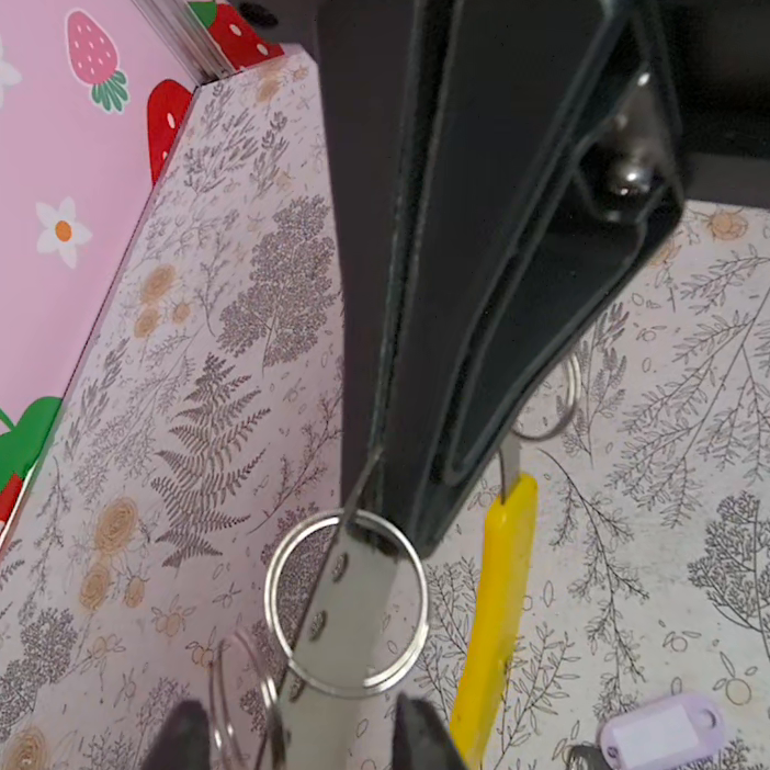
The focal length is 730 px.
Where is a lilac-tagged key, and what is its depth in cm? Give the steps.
Pixel: (676, 733)
Edges: (605, 755), (721, 716)
Span in pixels = √((721 − 605)² + (755 − 716)²) = 122 px
Actual span ≈ 4.9 cm
Distance from the camera = focal length × actual span ÷ span in pixels = 730 × 4.9 ÷ 122 = 29.3 cm
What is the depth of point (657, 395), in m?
0.377
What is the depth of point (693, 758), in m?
0.293
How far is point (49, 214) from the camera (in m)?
0.695
